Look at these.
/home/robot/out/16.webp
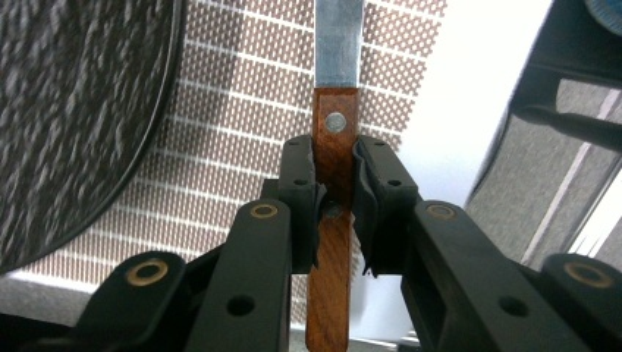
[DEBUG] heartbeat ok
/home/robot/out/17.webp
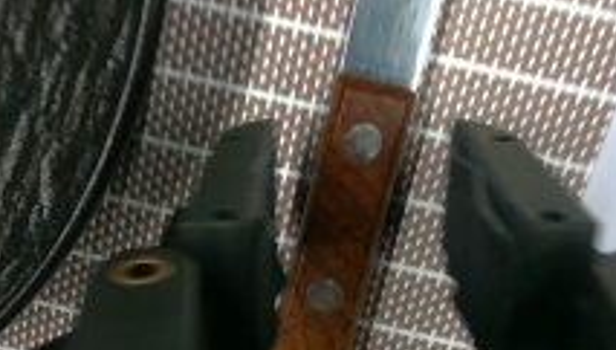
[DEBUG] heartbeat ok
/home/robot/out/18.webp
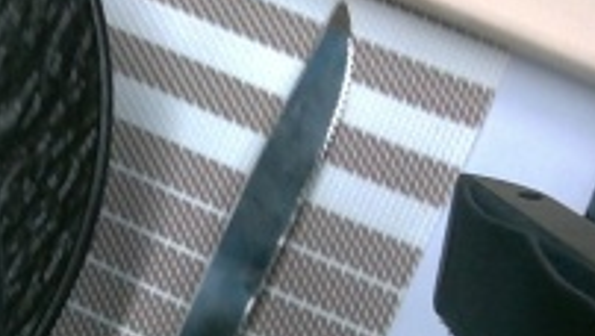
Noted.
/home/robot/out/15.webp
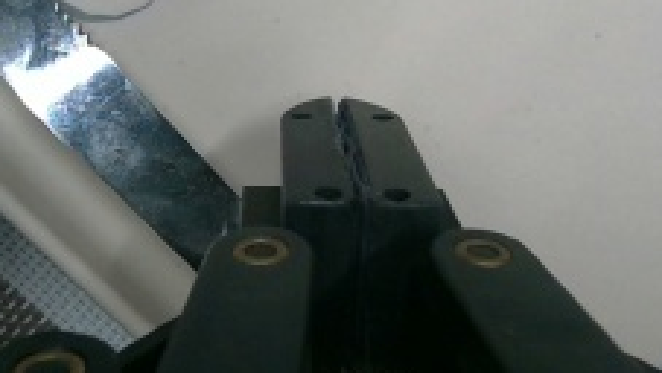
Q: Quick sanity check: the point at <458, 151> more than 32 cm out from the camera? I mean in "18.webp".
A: No.
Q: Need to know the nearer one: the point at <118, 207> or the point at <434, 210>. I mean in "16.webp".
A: The point at <434, 210>.
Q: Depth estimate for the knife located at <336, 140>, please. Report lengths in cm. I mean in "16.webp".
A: 9.9 cm.
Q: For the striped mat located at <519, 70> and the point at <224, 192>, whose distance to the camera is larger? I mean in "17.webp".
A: The striped mat located at <519, 70>.
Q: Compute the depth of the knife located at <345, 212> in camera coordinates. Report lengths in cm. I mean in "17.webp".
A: 10.7 cm.
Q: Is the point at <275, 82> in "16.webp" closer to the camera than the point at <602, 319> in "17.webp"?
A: No.
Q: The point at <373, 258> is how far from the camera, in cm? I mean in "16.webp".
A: 8.3 cm.
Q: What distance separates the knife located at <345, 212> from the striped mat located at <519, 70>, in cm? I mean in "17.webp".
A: 3.8 cm.
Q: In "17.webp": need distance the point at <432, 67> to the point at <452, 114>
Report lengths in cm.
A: 0.9 cm.
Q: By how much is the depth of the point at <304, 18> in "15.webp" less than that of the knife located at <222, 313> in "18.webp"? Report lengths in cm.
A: 4.4 cm.
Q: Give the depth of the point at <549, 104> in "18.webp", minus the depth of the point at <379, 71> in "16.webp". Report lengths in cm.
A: 7.3 cm.
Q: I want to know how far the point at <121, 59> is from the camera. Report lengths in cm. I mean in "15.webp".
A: 10.6 cm.
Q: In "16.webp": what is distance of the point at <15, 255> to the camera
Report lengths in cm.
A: 10.2 cm.
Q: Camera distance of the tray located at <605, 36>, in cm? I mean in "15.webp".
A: 12.2 cm.
